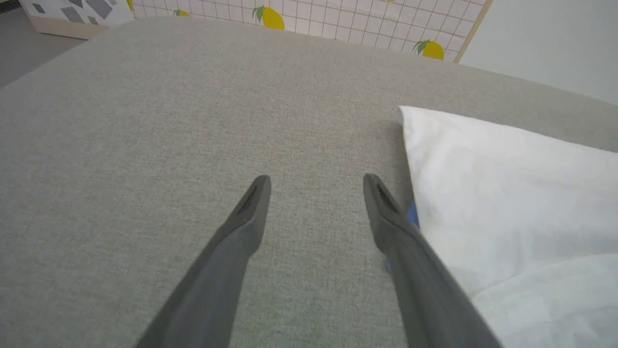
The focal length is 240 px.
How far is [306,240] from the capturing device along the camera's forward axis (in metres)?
0.159

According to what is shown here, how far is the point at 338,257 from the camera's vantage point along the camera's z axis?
0.154 metres

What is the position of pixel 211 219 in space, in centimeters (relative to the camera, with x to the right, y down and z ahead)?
(-6.5, 3.7, 16.1)

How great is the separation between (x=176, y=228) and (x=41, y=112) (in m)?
0.201

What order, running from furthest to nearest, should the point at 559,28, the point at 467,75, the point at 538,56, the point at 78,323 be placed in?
the point at 538,56
the point at 559,28
the point at 467,75
the point at 78,323

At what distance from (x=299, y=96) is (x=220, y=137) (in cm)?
10.1

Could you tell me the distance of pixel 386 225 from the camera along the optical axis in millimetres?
94

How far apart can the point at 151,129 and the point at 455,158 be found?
10.80 inches

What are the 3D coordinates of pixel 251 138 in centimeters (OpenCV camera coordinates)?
(-5.0, -2.5, 21.5)

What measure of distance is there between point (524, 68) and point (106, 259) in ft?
4.722

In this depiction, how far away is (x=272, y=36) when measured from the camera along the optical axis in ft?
1.254

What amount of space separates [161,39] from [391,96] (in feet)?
1.095

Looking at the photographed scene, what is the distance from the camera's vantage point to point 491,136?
23.7 cm

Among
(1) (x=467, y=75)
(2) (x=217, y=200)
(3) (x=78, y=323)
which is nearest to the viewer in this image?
(3) (x=78, y=323)

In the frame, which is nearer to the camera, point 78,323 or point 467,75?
point 78,323

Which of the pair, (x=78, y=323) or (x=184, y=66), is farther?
(x=184, y=66)

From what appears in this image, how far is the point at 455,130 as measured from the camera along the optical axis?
231mm

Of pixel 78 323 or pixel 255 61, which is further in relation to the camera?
pixel 255 61

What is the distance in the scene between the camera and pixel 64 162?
0.178m

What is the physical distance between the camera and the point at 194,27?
15.35 inches

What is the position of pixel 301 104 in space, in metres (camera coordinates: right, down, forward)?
(-0.006, -0.066, 0.255)

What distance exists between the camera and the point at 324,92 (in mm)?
275

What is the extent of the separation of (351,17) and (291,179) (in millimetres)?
843
